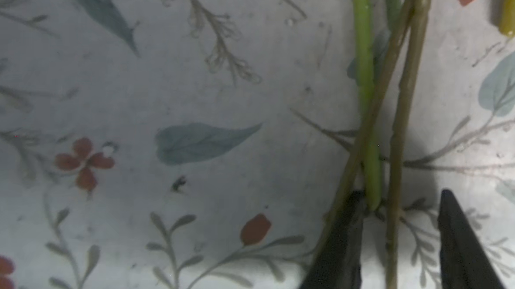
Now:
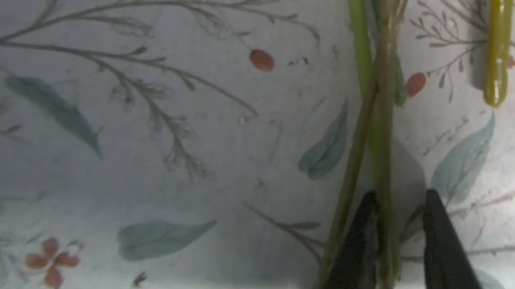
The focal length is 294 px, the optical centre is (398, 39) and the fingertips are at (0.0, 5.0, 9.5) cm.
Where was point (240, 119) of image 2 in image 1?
[287, 20]
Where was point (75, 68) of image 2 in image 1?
out of view
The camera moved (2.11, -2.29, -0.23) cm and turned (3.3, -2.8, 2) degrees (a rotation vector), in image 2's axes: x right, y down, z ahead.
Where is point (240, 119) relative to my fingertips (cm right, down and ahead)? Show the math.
Match in image 1: (287, 20)
Lens distortion: small
Without the rotation = (287, 20) rotated by (-3.3, 2.8, -2) degrees = (303, 41)
Disparity in y = 41 - 119 = -78 px
Pixels from centre = 41 - 39 = 2 px
Depth = (focal length · move down - pixels from centre · move ahead) / disparity = (294 · (-2.29) - 2 · (-0.23)) / (-78) = (-673.26 - (-0.46)) / (-78) = -672.8 / (-78) = 8.6 cm
Right of the camera ≈ -4.7 cm
Down from the camera ≈ 2.2 cm
Offset = (right, down, depth) - fingertips = (-4.7, 2.2, 8.6) - (0.0, 5.0, 9.5) = (-4.7, -2.8, -0.9) cm
Between the fingers? no
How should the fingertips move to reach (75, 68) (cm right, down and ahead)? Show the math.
Match in image 1: out of view, so can't triangulate
Depth by eye ≈ 9.0 cm
Right of the camera = (x - centre x) · depth / focal length = (75 - 398) · 9.0 / 294 = -9.9 cm
Down from the camera = (y - centre y) · depth / focal length = (68 - 39) · 9.0 / 294 = 0.9 cm
Offset = (right, down, depth) - fingertips = (-9.9, 0.9, 9.0) - (0.0, 5.0, 9.5) = (-9.9, -4.1, -0.5) cm
Between the fingers? no
